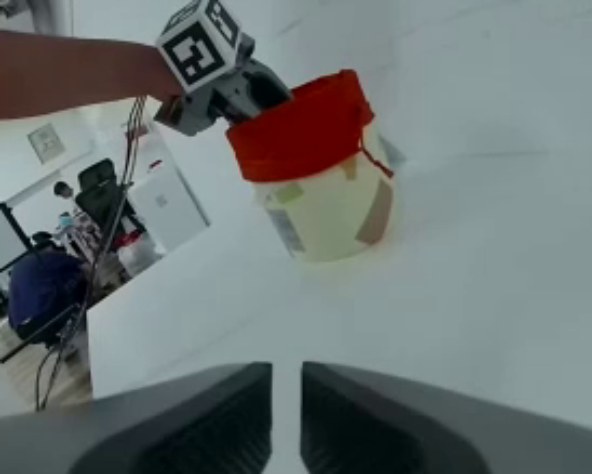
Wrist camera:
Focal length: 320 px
Input: Who is nearer to the camera, point (x=366, y=63) or point (x=217, y=154)?
Output: Point (x=366, y=63).
Input: Please compute the straight-line distance between point (x=366, y=63) and point (x=469, y=418). Write numbers in words.
Output: Fifty-five centimetres.
Input: Point (x=243, y=40) and point (x=469, y=418): which one is nearer to the camera?
Output: Point (x=469, y=418).
Input: What's the difference between how far point (x=178, y=239) is and how far point (x=111, y=338) is from the camera? Write numbers in words.
Output: One hundred twenty-eight centimetres.
Input: Could you check if point (x=448, y=89) is closer to the camera than 90 centimetres? Return a boolean.
Output: True
Input: What's the 3D distance point (x=178, y=239) to point (x=217, y=154)? Write numbers in words.
Output: Seventy-four centimetres.
